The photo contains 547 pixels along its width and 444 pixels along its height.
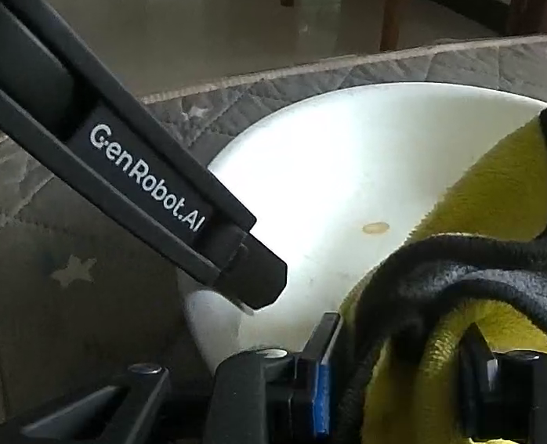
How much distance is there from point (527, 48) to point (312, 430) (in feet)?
1.548

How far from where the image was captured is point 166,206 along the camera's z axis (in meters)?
0.114

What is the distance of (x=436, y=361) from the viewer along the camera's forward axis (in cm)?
10.9

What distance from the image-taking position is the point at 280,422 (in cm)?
9.1

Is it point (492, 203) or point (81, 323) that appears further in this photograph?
point (81, 323)

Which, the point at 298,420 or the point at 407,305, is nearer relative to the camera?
the point at 298,420

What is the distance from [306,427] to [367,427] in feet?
0.068

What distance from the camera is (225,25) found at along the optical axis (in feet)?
7.808

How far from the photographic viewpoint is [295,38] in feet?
7.370

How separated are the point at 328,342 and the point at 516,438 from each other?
0.041m

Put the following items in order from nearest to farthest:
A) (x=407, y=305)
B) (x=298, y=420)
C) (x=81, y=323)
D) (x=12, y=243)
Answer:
(x=298, y=420), (x=407, y=305), (x=81, y=323), (x=12, y=243)

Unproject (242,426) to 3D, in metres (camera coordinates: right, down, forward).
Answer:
(-0.005, 0.027, 0.075)

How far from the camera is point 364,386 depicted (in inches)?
4.33

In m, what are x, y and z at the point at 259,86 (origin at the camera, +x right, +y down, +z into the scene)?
(-0.011, -0.088, 0.378)

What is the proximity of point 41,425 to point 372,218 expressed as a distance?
0.190m

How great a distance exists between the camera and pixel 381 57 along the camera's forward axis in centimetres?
42.4

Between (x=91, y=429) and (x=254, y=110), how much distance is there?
0.939 feet

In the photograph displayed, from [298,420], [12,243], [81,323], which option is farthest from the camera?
[12,243]

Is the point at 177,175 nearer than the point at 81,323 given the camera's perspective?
Yes

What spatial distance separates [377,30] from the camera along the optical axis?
2.323m

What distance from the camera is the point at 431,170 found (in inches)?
10.21

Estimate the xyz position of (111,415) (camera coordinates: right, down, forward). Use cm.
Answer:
(-2.7, 3.0, 8.7)

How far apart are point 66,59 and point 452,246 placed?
3.10 inches
